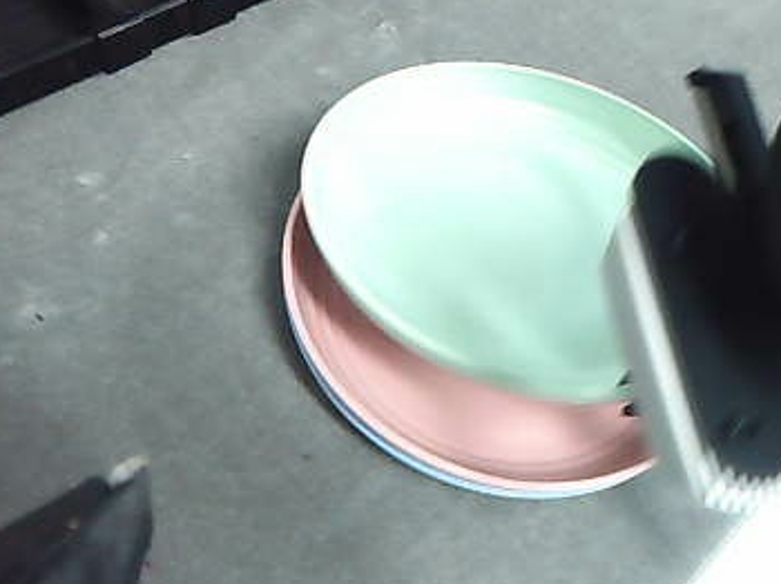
The approach depth from the fingertips to the green plate near [463, 221] is about 32 centimeters.
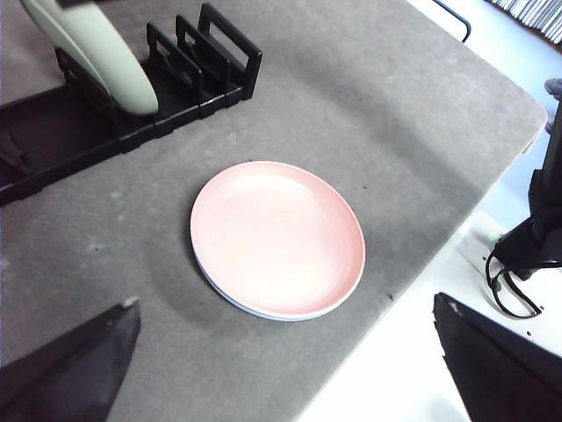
The approach depth from the fingertips to the green plate near [114, 61] is about 27 centimeters.
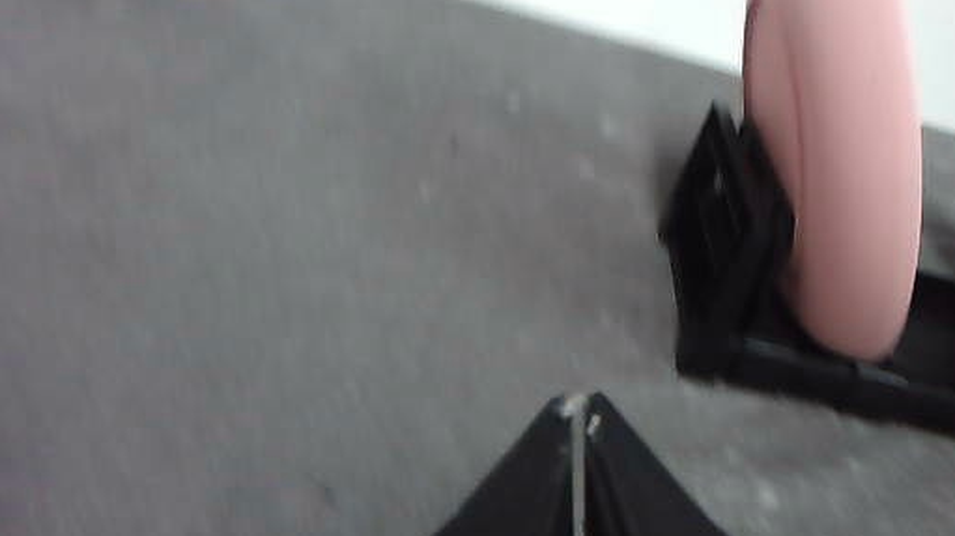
The approach depth from the fingertips to the pink plate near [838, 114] is about 17 centimeters.
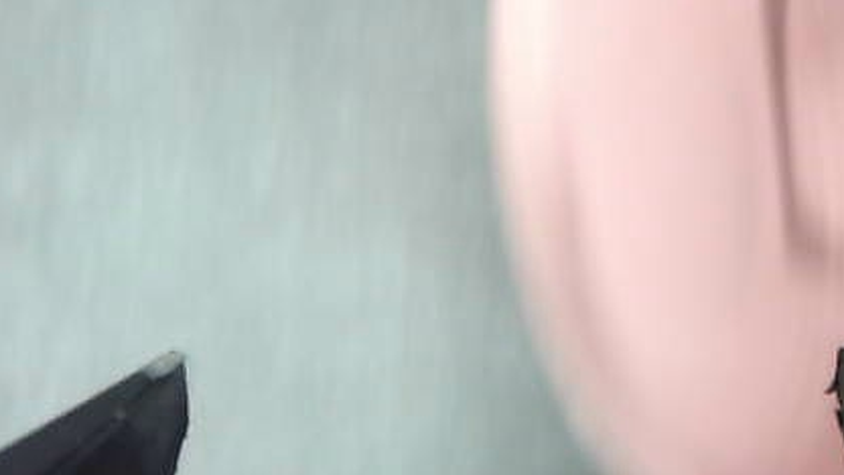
The approach depth from the fingertips to the pink plate near [694, 177] is about 11 centimeters.
